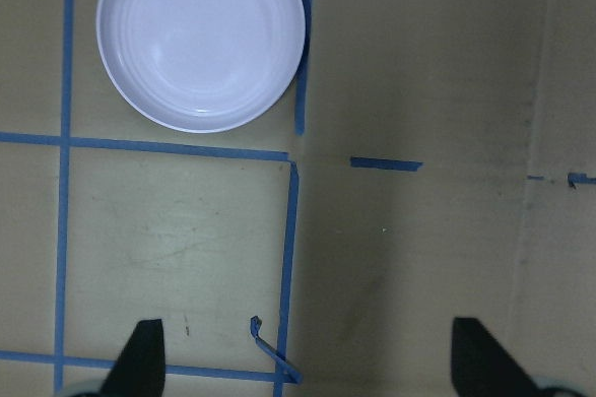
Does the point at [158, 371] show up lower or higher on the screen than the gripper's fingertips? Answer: lower
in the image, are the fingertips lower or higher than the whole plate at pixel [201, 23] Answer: lower
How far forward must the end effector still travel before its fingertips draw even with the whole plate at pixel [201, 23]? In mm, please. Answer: 325
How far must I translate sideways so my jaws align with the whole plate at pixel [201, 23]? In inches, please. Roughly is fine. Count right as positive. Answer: -3
